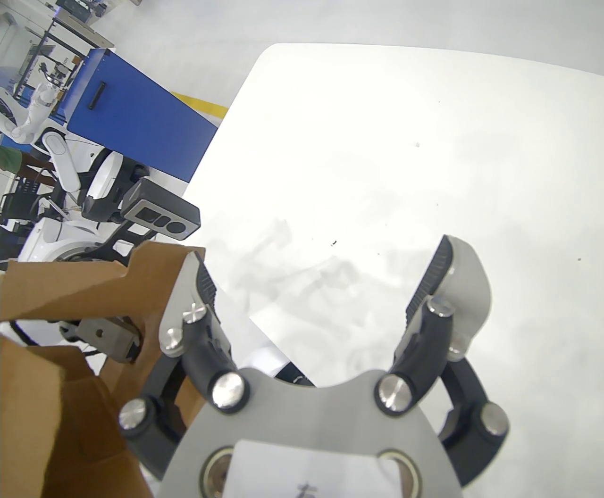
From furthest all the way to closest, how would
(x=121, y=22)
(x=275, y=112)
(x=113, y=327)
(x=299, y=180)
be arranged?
(x=121, y=22), (x=275, y=112), (x=299, y=180), (x=113, y=327)

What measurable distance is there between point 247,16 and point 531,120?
2.659 metres

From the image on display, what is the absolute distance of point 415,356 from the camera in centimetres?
6.8

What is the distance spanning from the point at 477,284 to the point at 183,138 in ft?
5.470

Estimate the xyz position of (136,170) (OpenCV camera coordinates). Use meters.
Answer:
(-1.627, -0.654, 2.042)

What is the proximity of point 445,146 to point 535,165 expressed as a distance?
11.4cm

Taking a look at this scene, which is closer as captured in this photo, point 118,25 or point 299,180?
point 299,180

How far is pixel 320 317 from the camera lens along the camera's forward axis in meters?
0.370

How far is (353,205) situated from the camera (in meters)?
0.388

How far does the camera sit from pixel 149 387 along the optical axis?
72 mm

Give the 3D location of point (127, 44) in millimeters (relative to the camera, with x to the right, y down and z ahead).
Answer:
(-3224, -3449, 3603)

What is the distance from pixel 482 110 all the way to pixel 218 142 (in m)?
0.580

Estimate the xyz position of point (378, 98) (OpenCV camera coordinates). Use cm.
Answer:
(12.8, -25.8, 41.1)

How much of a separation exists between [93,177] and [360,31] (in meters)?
2.507

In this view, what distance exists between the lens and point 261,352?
2.512 ft

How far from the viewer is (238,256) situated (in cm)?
47.8

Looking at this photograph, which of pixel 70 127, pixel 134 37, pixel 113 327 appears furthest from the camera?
pixel 134 37

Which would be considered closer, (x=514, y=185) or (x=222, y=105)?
(x=514, y=185)

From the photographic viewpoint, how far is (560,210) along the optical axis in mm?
264

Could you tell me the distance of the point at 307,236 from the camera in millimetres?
415

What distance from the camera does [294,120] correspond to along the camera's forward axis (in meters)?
0.495

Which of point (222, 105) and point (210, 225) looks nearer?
point (210, 225)

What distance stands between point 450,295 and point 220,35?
3025 millimetres
